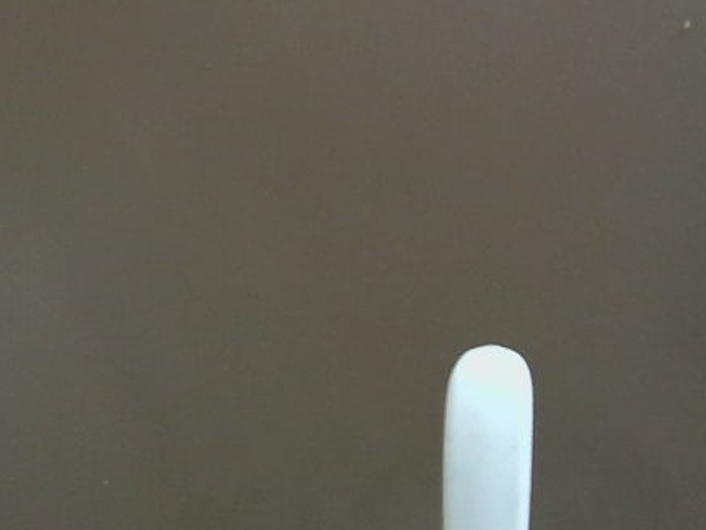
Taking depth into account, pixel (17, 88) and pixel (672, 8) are 0.274m apart.
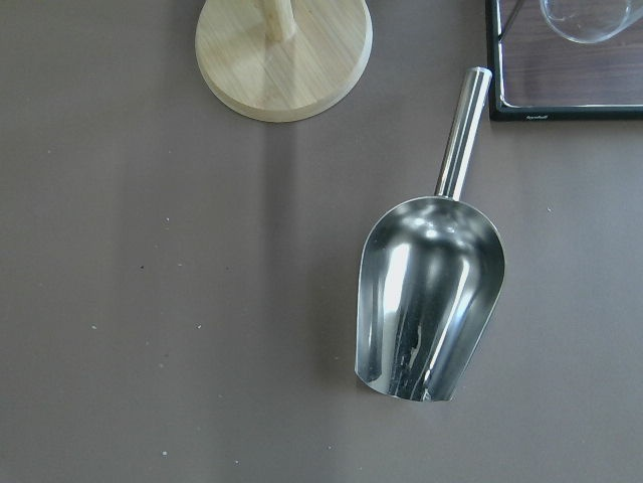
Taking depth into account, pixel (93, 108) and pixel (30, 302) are 0.172m apart.
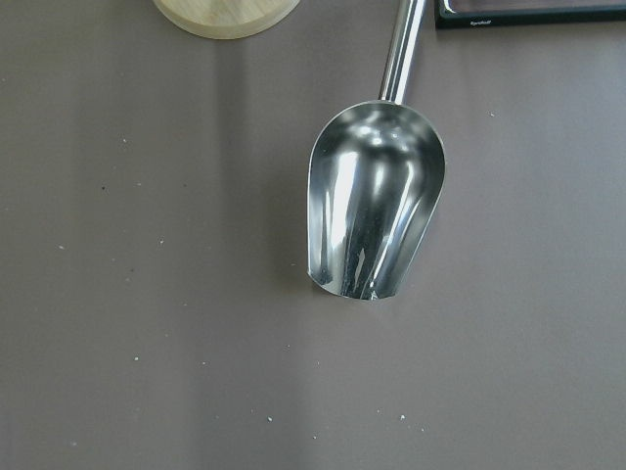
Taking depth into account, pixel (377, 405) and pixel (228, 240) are 0.176m apart.
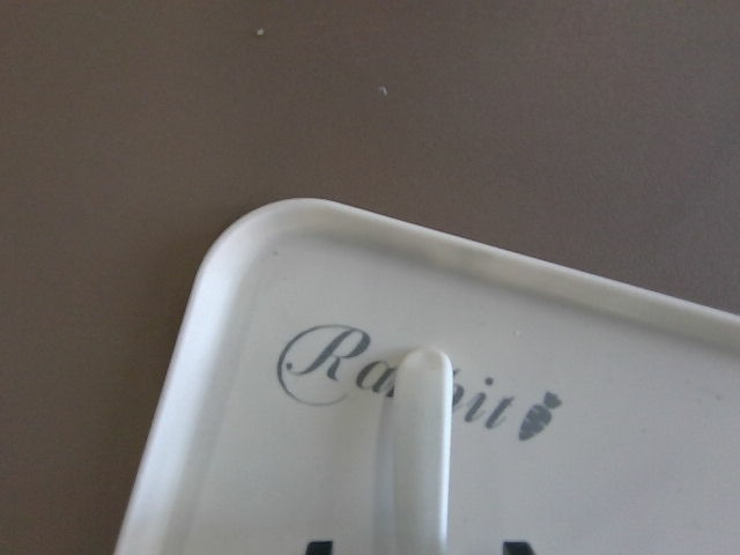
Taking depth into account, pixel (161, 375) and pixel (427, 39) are 0.141m apart.
